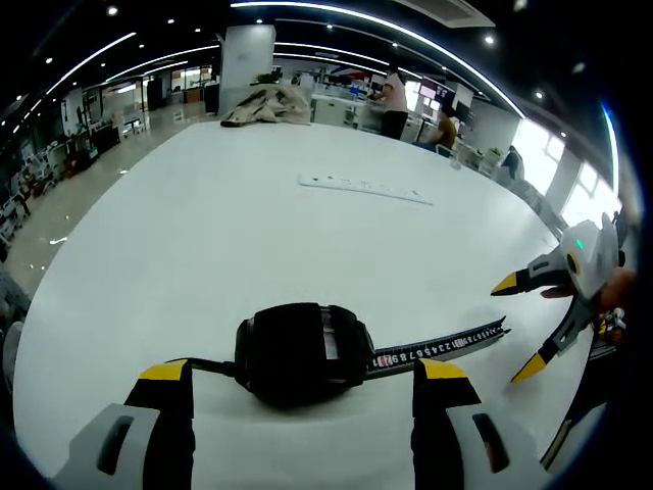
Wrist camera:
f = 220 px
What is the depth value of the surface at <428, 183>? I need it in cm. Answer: 51.7 cm
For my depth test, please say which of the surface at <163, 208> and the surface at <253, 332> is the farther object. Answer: the surface at <163, 208>
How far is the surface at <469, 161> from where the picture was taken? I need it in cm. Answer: 274.3 cm
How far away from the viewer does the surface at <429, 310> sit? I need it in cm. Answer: 22.4 cm
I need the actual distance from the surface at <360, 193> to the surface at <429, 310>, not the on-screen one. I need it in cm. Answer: 25.1 cm
